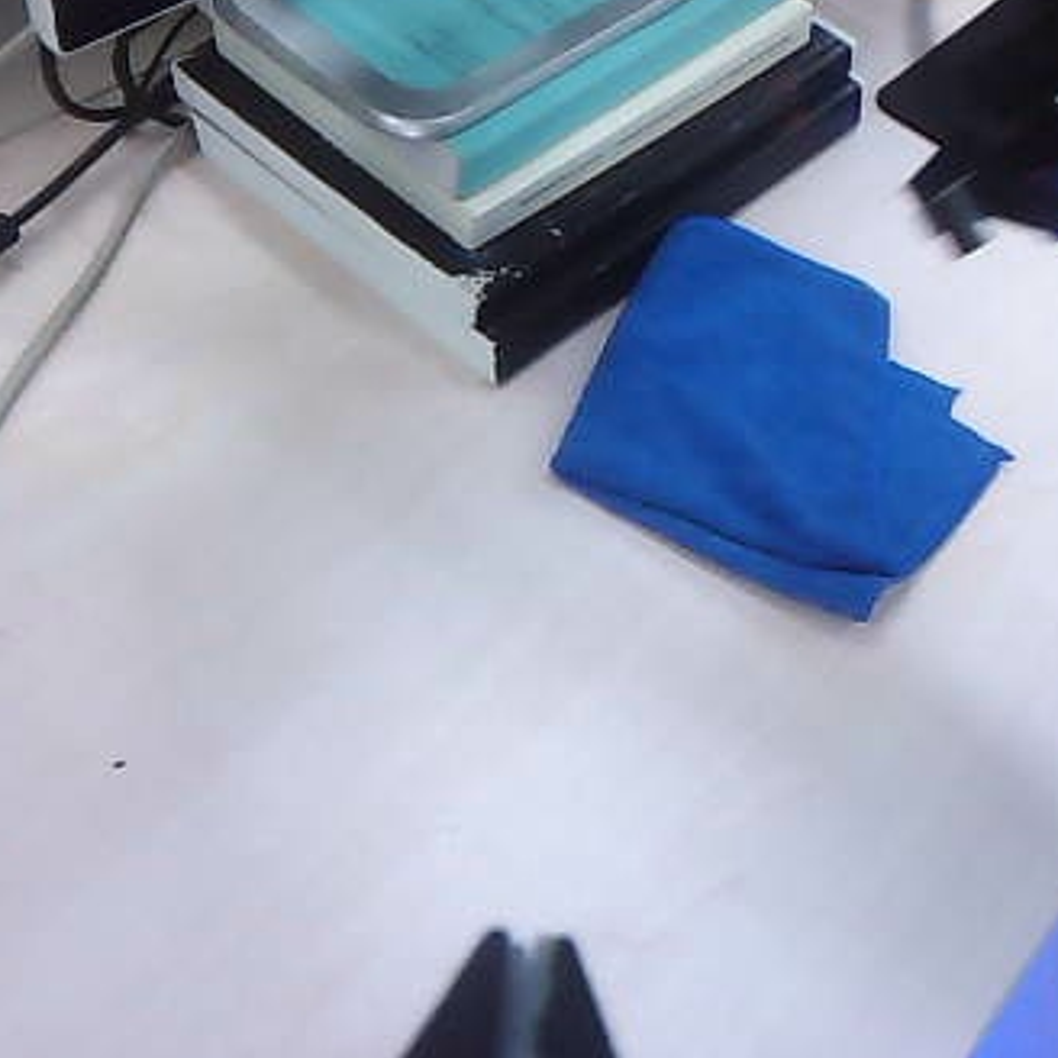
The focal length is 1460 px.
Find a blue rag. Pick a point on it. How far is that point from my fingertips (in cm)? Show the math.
Where the fingertips would meet: at (526, 955), depth ≈ 9.5 cm
Blue rag: at (753, 427), depth ≈ 66.0 cm
Ahead = object depth - fingertip depth = 66.0 - 9.5 = 56.5 cm
Right of the fingertips ≈ 4.7 cm
Down from the fingertips ≈ -1.1 cm
Straight-line distance = √(ahead² + right² + down²) = √(56.5² + 4.7² + (-1.1)²) = 56.7 cm
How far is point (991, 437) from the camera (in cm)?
69.5
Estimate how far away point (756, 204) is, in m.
0.780
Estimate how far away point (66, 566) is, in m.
0.581
